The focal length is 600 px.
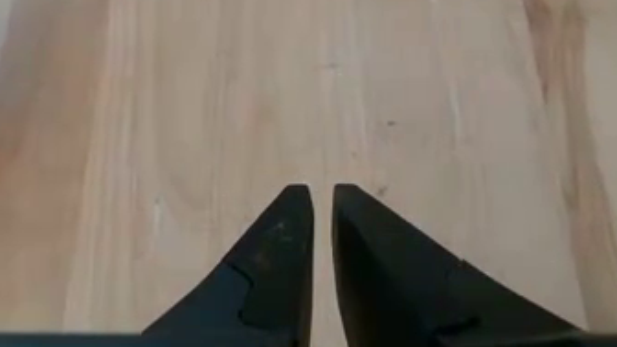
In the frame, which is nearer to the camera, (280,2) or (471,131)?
(471,131)

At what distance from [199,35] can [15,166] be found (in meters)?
0.08

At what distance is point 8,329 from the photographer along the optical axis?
18.4 cm

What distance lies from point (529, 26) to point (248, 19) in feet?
0.29

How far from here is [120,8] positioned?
215 millimetres

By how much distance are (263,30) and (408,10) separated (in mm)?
47

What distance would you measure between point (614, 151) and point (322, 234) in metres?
0.08

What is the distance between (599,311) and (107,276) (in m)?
0.13

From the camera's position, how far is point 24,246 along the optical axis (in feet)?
0.63

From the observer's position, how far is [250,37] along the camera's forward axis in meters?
0.19

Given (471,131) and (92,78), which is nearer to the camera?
(471,131)

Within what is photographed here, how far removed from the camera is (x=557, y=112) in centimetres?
16.0

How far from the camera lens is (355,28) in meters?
0.18

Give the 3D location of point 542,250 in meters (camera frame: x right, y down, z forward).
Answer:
(0.056, 0.018, 0.151)

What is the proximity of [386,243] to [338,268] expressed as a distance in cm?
1.9

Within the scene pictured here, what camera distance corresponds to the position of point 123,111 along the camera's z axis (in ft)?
0.65

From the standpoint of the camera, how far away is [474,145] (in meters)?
0.16

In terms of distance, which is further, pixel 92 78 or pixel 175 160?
pixel 92 78

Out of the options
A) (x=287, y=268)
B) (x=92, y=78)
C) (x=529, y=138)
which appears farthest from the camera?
(x=92, y=78)

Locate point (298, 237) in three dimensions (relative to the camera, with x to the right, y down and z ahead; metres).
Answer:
(-0.002, 0.009, 0.084)

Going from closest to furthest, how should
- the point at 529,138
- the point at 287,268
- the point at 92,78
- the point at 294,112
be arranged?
the point at 287,268
the point at 529,138
the point at 294,112
the point at 92,78

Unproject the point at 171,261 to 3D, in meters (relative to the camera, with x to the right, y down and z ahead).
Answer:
(-0.041, 0.026, 0.176)

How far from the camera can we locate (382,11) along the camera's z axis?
0.18 m
